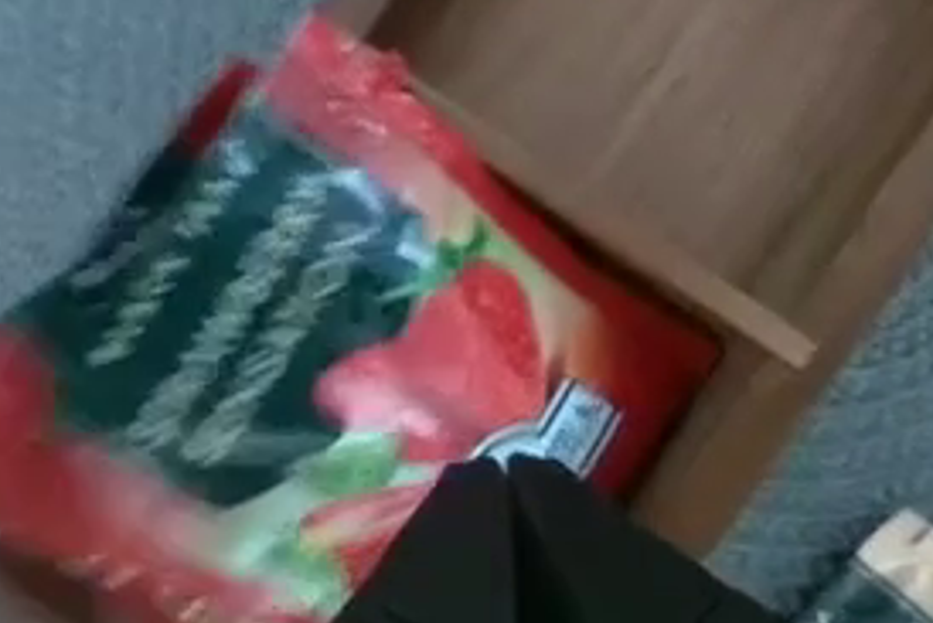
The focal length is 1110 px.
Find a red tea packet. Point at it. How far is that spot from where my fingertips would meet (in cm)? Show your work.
Where the fingertips would meet: pixel (493, 487), depth: about 11.0 cm
Red tea packet: pixel (284, 335), depth: about 12.8 cm
Ahead = object depth - fingertip depth = 12.8 - 11.0 = 1.8 cm
Right of the fingertips: about -2.2 cm
Down from the fingertips: about -1.4 cm
Total distance = sqrt(ahead^2 + right^2 + down^2) = sqrt(1.8^2 + (-2.2)^2 + (-1.4)^2) = 3.2 cm
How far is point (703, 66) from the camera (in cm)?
16.9
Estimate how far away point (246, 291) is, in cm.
12.7
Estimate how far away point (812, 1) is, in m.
0.166
